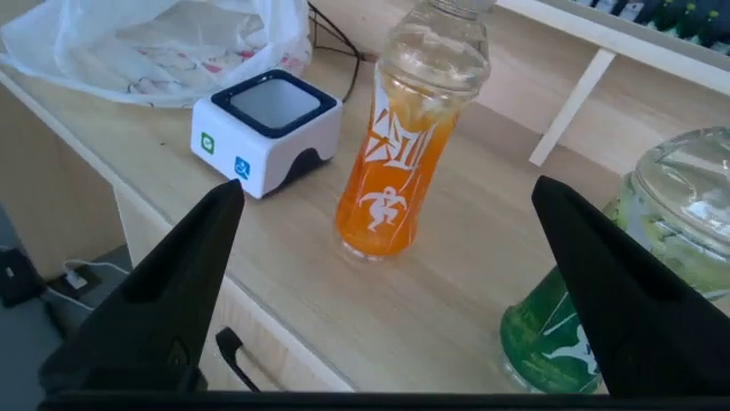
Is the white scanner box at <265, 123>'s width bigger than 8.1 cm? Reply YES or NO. YES.
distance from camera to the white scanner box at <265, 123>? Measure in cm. Approximately 33.8 cm.
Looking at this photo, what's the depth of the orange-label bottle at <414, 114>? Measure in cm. Approximately 22.2 cm.
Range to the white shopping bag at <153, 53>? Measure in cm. Approximately 51.0 cm.
